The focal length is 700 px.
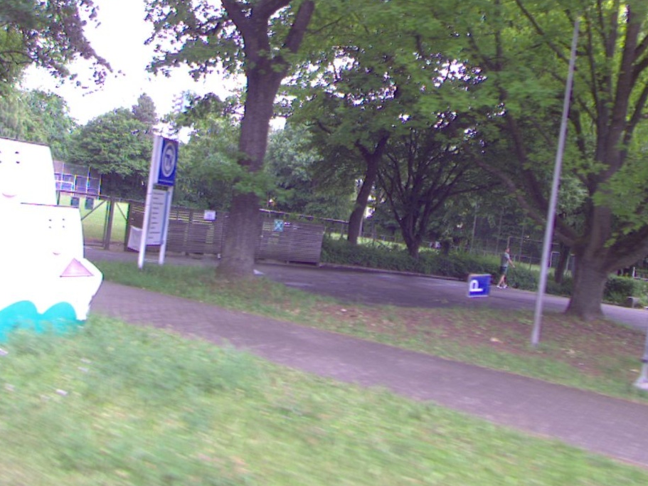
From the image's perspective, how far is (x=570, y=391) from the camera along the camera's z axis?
9130 mm

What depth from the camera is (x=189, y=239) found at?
24.2 meters

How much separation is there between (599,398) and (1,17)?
30.2 ft

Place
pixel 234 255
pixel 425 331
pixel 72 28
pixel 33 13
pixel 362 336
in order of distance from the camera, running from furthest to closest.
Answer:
pixel 72 28 → pixel 234 255 → pixel 425 331 → pixel 362 336 → pixel 33 13

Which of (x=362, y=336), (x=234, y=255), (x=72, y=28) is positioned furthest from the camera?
(x=72, y=28)

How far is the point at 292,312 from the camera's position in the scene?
12.9m

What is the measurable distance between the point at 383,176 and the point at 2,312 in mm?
28321

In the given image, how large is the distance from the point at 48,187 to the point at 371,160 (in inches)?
941

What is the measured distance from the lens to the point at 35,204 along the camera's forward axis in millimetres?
6497

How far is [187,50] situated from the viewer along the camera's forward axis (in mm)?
13730

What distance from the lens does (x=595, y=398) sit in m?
8.88

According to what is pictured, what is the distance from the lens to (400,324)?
1280 centimetres

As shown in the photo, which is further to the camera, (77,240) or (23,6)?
(23,6)

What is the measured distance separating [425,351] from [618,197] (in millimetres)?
6598

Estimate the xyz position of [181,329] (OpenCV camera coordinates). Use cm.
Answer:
(-193, 112, 956)

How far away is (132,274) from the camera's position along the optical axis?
46.7 feet

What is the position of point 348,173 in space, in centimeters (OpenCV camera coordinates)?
(112, -308, 3232)

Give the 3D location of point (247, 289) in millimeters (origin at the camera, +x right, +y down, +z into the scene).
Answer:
(-1542, 907, 14252)

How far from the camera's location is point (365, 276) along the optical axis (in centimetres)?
2572

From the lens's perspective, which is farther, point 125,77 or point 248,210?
point 125,77

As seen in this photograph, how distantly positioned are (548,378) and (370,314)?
14.1 feet

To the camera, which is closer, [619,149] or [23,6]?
[23,6]

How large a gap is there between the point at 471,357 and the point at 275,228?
1631 cm
